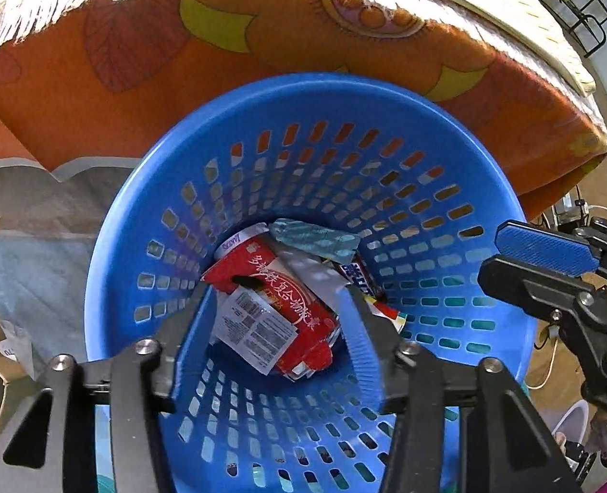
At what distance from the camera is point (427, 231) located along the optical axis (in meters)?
0.24

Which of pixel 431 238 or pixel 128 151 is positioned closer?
pixel 128 151

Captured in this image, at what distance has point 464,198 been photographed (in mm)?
182

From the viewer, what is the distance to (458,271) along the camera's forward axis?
218mm

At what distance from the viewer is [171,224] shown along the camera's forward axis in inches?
5.91

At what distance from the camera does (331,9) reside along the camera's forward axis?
8.9 cm

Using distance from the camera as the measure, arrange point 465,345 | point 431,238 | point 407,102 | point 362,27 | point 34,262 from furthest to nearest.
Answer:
point 34,262, point 431,238, point 465,345, point 407,102, point 362,27

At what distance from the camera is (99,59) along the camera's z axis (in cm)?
9.5

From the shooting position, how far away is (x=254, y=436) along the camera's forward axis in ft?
0.61

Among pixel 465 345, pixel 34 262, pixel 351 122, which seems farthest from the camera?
pixel 34 262

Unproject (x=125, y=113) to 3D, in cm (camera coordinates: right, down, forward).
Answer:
(-11.2, -8.3, 14.9)

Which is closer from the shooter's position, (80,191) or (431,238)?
(431,238)

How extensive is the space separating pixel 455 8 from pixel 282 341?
303mm

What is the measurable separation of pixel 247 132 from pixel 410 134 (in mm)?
99

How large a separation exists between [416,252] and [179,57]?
24.2 cm

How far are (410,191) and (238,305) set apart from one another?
18.4 cm

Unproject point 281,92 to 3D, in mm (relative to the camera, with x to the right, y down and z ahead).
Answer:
(-9, -72, 125)

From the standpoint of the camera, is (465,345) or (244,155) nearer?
(244,155)

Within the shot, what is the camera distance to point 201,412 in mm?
166

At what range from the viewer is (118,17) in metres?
0.07

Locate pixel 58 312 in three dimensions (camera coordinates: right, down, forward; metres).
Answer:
(-0.323, 0.100, 0.291)

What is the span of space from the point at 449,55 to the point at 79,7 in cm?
17.0

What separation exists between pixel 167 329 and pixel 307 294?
0.744 feet
